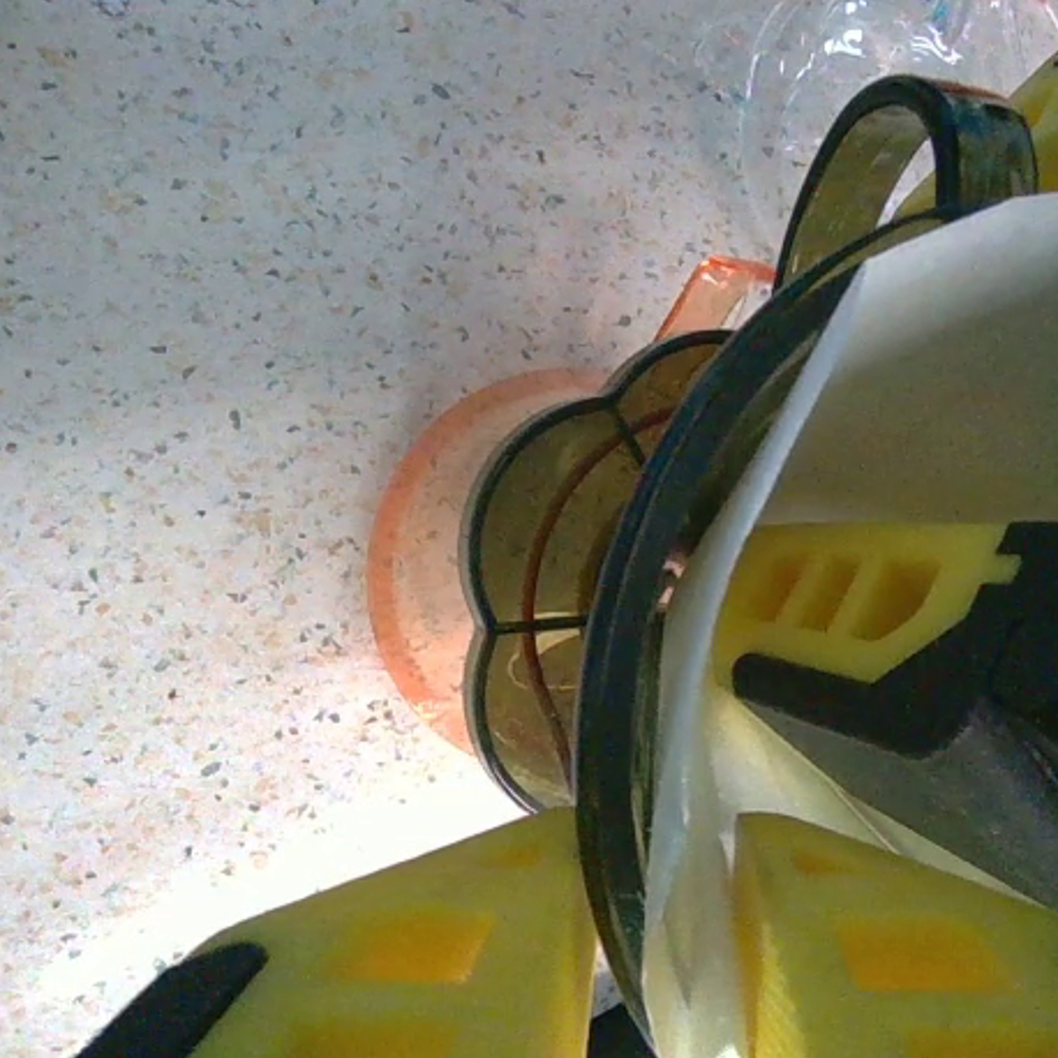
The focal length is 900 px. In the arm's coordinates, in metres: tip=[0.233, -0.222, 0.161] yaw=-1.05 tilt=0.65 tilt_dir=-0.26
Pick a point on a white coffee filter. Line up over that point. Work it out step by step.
White coffee filter: pixel (1026, 368)
Where the gripper would land: (665, 857)
Error right in the image ≈ 0.042 m
Error up in the image ≈ 0.052 m
Image right, in the arm's axes = (cos(yaw), sin(yaw)) = (cos(-1.05), sin(-1.05)) = (0.498, -0.867)
Image up, in the arm's axes = (-sin(yaw), cos(yaw)) = (0.867, 0.498)
Move = error right × image right + error up × image up = 0.042 × (0.498, -0.867) + 0.052 × (0.867, 0.498) = (0.066, -0.011) m
Goal = tip + move = (0.233, -0.222) + (0.066, -0.011) = (0.299, -0.233) m
Distance to move = √(0.066² + (-0.011)²) = 0.067 m
Lined up before the move (within 0.02 m)? 0.067 ≥ 0.02, so no
